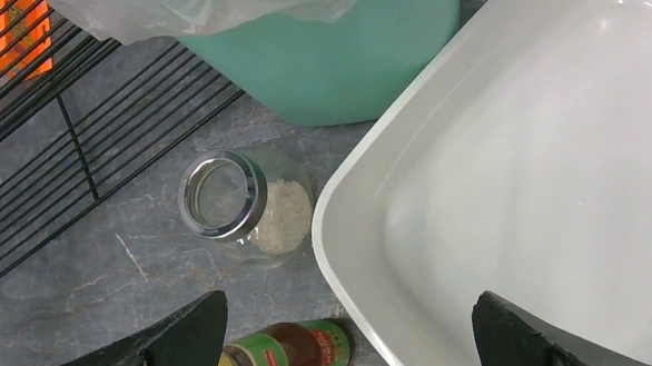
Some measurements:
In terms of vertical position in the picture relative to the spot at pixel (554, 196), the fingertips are further down.
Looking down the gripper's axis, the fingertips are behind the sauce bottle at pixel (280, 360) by 0.033 m.
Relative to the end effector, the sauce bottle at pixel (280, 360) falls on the left.
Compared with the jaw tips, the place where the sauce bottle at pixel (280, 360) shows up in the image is lower.
